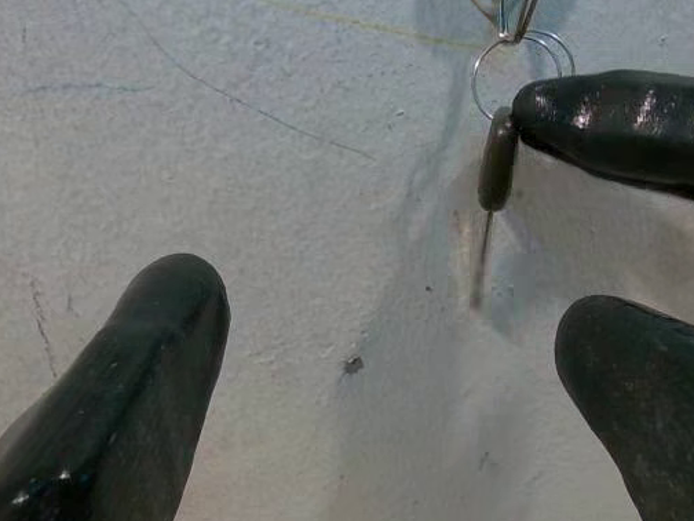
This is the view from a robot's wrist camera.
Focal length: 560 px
(1) Depth reading at the point at (262,199)?
Solution: about 7.3 inches
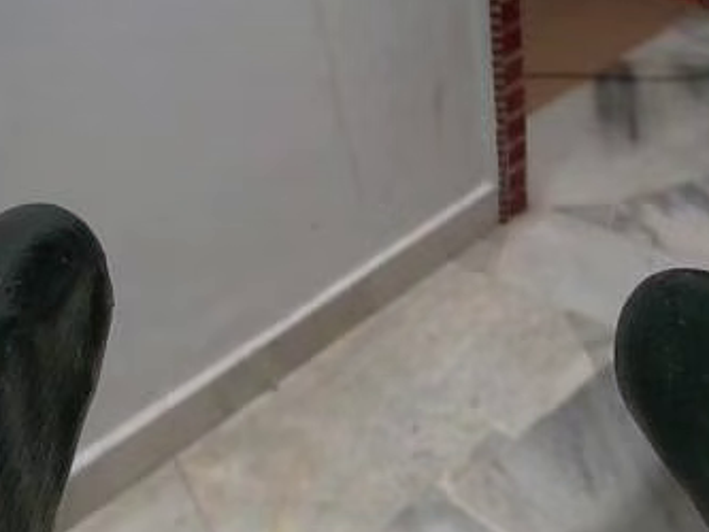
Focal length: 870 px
(2) Depth reading at the point at (516,43)?
Solution: about 50.5 inches
